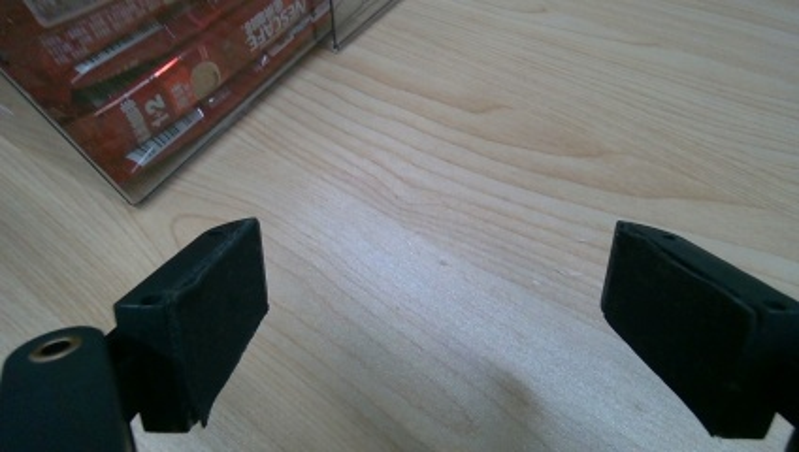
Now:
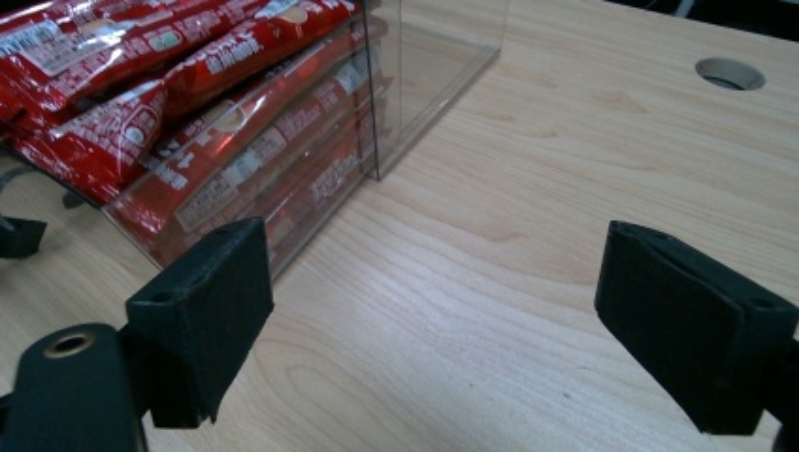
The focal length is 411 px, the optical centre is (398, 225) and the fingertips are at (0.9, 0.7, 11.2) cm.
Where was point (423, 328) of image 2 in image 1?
[384, 200]
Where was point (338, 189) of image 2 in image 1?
[283, 49]
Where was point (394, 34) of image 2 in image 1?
out of view
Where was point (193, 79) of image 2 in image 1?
out of view
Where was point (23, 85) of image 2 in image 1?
out of view
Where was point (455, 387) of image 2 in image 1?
[423, 263]
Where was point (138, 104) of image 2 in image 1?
out of view
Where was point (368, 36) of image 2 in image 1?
out of view
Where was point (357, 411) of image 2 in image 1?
[298, 291]
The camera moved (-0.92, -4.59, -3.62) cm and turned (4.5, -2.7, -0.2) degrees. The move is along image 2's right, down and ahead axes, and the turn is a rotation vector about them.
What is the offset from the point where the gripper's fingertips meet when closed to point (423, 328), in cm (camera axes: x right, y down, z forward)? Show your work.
Match in image 1: (384, 200)
Lens distortion: small
With the camera's turn undone = (384, 200) rotated by (-4.5, 2.7, 0.2) degrees = (403, 232)
Disparity in y = 232 - 328 = -96 px
Pixels from centre = 232 - 225 = 7 px
Depth = (focal length * move down - pixels from centre * move ahead) / disparity = (411 * (-4.59) - 7 * (-3.62)) / (-96) = (-1886.49 - (-25.34)) / (-96) = -1861.15 / (-96) = 19.4 cm
Right of the camera = (x - centre x) * depth / focal length = (423 - 398) * 19.4 / 411 = 1.2 cm
Down from the camera = (y - centre y) * depth / focal length = (328 - 225) * 19.4 / 411 = 4.9 cm
From the fingertips = (right, down, depth) - fingertips = (1.2, 4.9, 19.4) - (0.9, 0.7, 11.2) = (0.3, 4.2, 8.2) cm
Between the fingers? no
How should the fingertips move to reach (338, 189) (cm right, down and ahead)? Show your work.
Match in image 1: (283, 49)
Lens distortion: small
With the camera's turn undone = (283, 49) rotated by (-4.5, 2.7, 0.2) degrees = (307, 87)
Disparity in y = 87 - 189 = -102 px
Pixels from centre = 87 - 225 = -138 px
Depth = (focal length * move down - pixels from centre * move ahead) / disparity = (411 * (-4.59) - (-138) * (-3.62)) / (-102) = (-1886.49 - 499.56) / (-102) = -2386.05 / (-102) = 23.4 cm
Right of the camera = (x - centre x) * depth / focal length = (338 - 398) * 23.4 / 411 = -3.4 cm
Down from the camera = (y - centre y) * depth / focal length = (189 - 225) * 23.4 / 411 = -2.0 cm
From the fingertips = (right, down, depth) - fingertips = (-3.4, -2.0, 23.4) - (0.9, 0.7, 11.2) = (-4.3, -2.7, 12.2) cm
Between the fingers? no
